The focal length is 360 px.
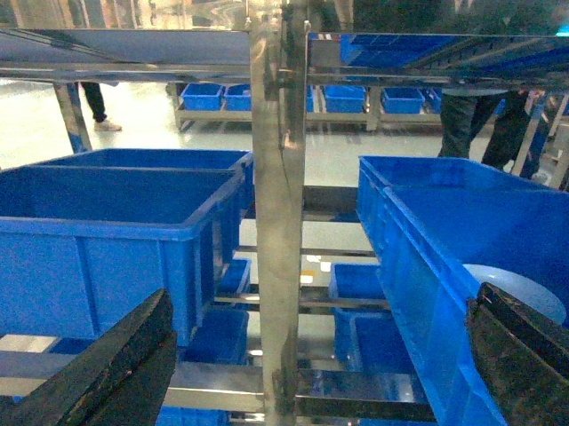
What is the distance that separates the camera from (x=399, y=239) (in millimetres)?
539

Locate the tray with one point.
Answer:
(525, 287)

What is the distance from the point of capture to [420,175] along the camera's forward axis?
1.073 meters

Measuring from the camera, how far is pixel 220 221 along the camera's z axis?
1.877 feet

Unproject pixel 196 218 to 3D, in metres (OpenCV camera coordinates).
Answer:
(-0.118, -0.004, 0.441)

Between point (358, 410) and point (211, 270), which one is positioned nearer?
point (358, 410)

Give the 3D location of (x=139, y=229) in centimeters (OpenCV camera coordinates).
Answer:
(-17.4, 0.9, 40.6)

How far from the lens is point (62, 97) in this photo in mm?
1000

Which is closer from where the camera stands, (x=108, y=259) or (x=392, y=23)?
(x=392, y=23)

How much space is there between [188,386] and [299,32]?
1.304 ft

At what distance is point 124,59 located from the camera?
1.570 ft

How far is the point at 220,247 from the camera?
1.906ft

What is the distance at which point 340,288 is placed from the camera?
1227 millimetres

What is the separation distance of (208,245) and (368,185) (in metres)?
0.469

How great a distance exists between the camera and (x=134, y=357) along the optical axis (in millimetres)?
83

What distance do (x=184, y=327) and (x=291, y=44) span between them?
0.365 metres

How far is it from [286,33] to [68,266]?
0.381m

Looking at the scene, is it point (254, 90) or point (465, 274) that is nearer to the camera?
point (254, 90)
